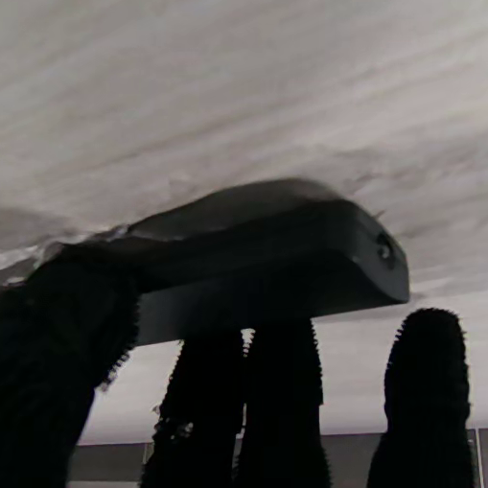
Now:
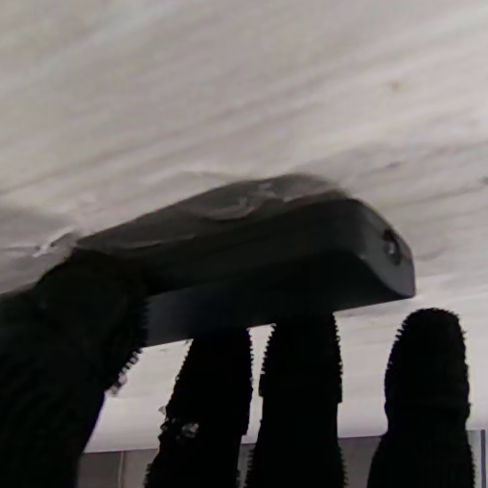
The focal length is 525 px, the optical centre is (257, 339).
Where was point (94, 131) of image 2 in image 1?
[209, 95]
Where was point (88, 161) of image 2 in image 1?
[194, 131]
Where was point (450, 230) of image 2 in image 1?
out of view
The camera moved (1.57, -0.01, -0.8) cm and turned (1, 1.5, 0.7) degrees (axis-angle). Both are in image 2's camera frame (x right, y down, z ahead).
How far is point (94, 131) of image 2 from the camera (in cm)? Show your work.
Same point in image 1: (209, 95)
Lens distortion: small
With the camera's turn undone = (209, 95) rotated by (-1, -1.5, -0.7) degrees = (193, 106)
Parallax in x = 193 - 94 = 99 px
Pixels from centre = 193 - 257 = -64 px
Depth = (focal length × move right - pixels from centre × move ahead) / parallax = (525 × 1.57 - (-64) × (-0.8)) / 99 = (824.25 - 51.2) / 99 = 773.05 / 99 = 7.8 cm
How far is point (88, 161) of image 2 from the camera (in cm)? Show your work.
Same point in image 1: (194, 131)
Lens distortion: small
With the camera's turn undone = (194, 131) rotated by (-1, -1.5, -0.7) degrees = (178, 142)
Parallax in x = 178 - 88 = 90 px
Pixels from centre = 178 - 257 = -79 px
Depth = (focal length × move right - pixels from centre × move ahead) / parallax = (525 × 1.57 - (-79) × (-0.8)) / 90 = (824.25 - 63.2) / 90 = 761.05 / 90 = 8.5 cm
